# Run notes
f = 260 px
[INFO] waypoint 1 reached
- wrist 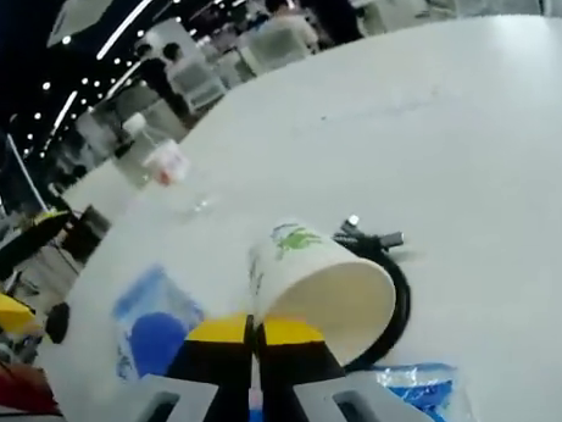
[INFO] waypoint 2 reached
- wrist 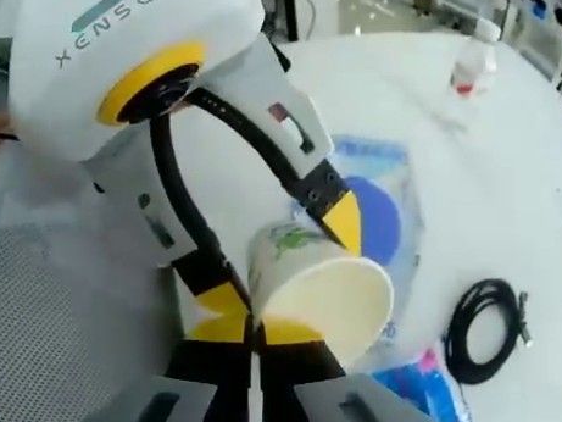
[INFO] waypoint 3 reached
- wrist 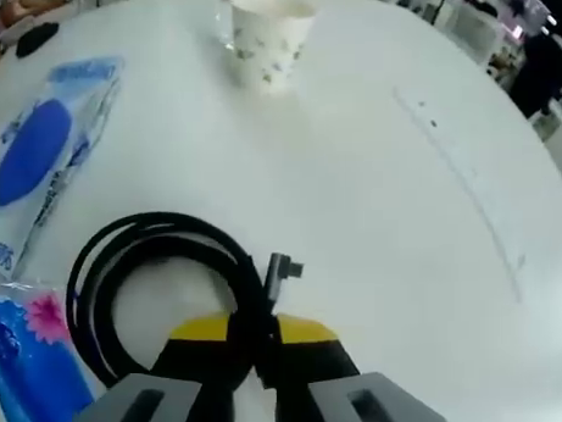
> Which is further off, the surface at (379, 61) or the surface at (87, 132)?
surface at (379, 61)
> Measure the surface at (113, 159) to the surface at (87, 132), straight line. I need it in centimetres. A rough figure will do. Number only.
3
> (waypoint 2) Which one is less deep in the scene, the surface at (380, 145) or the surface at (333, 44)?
surface at (380, 145)
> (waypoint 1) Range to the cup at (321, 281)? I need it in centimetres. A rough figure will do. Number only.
10
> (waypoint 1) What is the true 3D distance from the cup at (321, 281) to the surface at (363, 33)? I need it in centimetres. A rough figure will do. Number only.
285
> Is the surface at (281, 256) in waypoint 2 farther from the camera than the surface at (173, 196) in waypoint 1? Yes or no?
No
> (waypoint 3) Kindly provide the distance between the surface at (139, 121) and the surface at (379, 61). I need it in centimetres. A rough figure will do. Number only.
32
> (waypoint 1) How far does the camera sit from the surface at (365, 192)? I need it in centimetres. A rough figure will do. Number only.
26
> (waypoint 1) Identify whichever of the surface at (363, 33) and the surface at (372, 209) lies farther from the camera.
surface at (363, 33)
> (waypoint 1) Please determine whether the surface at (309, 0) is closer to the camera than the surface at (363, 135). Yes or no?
No
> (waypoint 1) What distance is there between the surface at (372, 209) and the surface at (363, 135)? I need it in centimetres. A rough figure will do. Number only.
14
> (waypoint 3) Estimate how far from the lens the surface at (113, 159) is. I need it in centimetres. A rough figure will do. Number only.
16
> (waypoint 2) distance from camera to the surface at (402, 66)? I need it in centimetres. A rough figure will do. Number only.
40
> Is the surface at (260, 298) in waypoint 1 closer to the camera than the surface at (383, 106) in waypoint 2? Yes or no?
Yes
